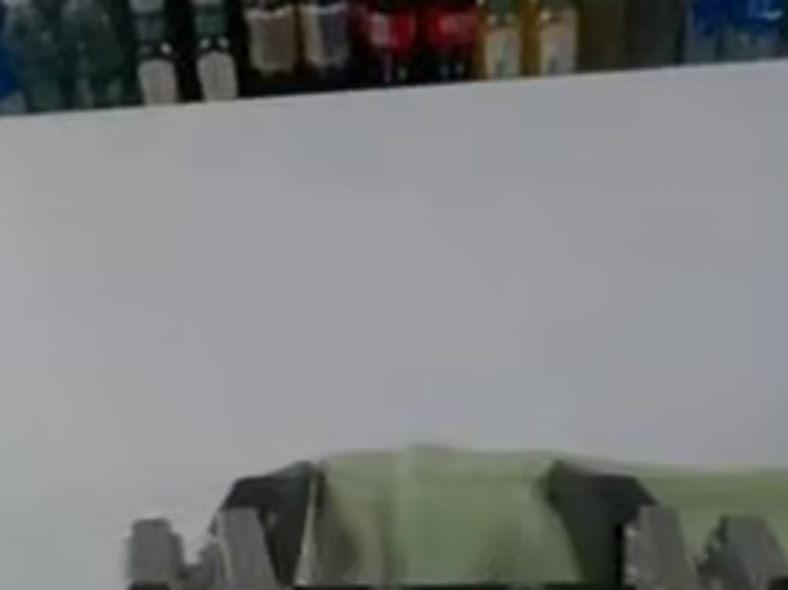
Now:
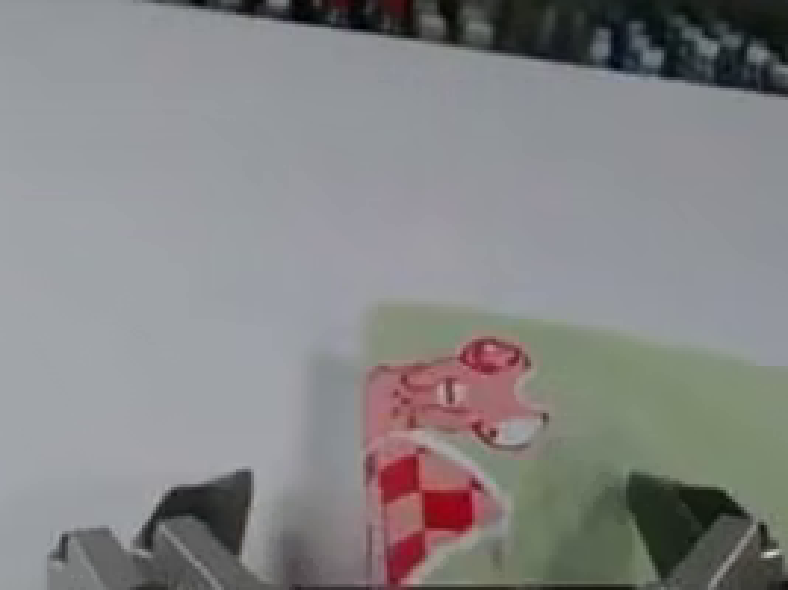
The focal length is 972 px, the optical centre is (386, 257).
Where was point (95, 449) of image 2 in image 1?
out of view
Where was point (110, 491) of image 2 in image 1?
out of view
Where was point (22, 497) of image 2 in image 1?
out of view
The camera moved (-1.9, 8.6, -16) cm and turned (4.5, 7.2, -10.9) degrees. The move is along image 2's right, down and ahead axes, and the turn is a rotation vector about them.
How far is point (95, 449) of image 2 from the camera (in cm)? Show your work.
Match in image 1: out of view, so can't triangulate
Depth ≈ 24.7 cm
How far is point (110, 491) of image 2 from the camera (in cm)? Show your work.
Match in image 1: out of view, so can't triangulate
Depth ≈ 23.6 cm
